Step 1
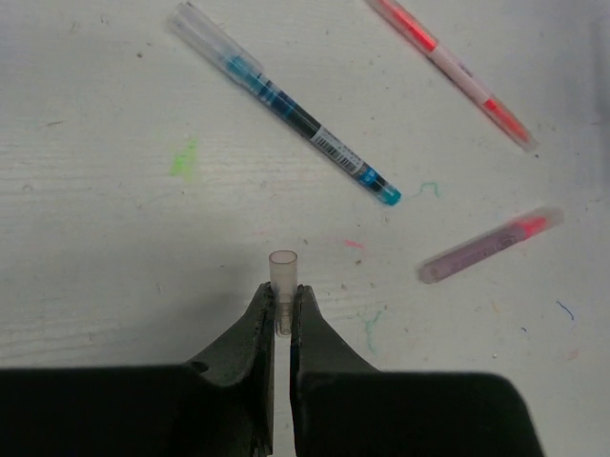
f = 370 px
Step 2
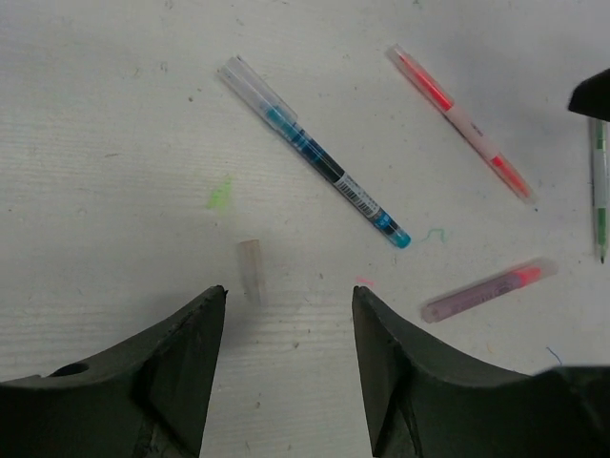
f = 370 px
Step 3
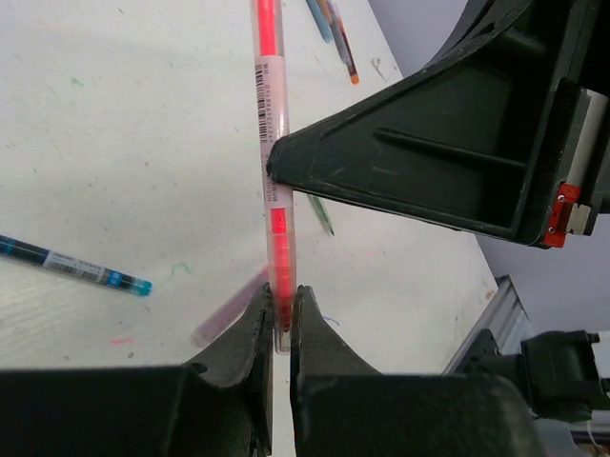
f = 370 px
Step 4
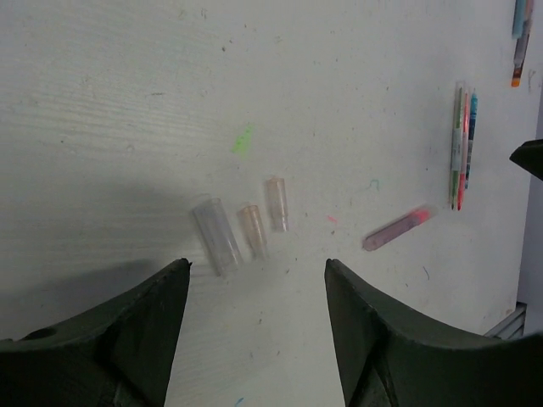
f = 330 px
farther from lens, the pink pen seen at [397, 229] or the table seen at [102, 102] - The pink pen
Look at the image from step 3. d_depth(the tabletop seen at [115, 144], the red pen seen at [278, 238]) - 13.1 cm
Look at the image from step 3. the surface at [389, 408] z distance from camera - 3.2 cm
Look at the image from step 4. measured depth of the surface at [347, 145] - 24.9 cm
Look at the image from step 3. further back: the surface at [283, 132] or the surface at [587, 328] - The surface at [587, 328]
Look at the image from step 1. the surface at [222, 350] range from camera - 8.7 cm
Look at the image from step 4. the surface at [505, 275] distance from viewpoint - 58.7 cm
